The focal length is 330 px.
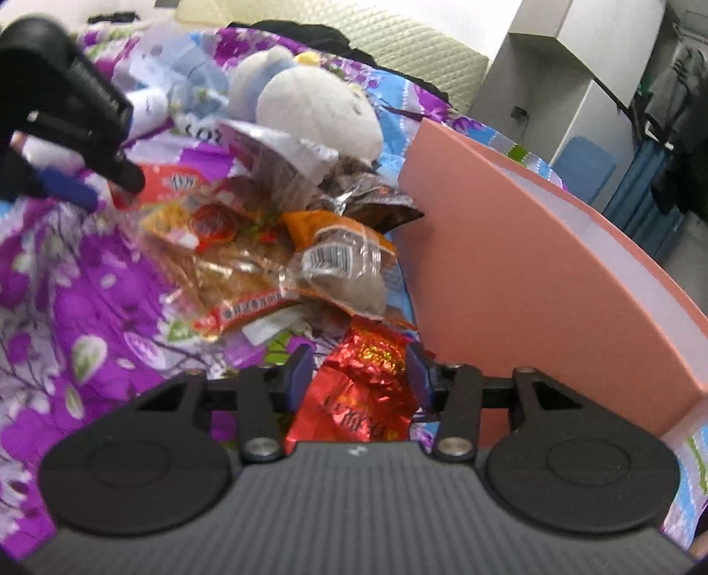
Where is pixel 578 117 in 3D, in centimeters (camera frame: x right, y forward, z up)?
(123.5, 139.8, 87.9)

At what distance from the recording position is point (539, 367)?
110 mm

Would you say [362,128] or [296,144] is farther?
[362,128]

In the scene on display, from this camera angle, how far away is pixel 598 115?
4.548 feet

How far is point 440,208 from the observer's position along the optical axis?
22.9cm

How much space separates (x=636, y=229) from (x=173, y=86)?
2452 millimetres

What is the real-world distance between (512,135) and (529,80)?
41.3cm

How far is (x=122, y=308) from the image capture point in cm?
12.8

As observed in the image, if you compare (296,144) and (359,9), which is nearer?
(296,144)

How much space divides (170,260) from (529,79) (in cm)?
229.2

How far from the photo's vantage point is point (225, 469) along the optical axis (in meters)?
0.047

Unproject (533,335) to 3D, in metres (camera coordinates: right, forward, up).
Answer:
(0.070, 0.118, -0.025)

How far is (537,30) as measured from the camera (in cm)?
122.1

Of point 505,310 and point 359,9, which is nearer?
point 505,310

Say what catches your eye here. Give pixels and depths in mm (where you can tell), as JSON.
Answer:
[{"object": "clear orange packet", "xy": [340, 261]}, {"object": "yellow-red packet", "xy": [207, 247], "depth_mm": 187}, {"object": "pink box", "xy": [531, 274], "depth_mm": 127}, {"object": "shiny red foil packet", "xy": [363, 389], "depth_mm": 152}]

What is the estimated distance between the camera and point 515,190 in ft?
0.488

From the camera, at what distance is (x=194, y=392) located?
7.3cm

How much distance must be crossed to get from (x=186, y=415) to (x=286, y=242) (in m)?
0.180
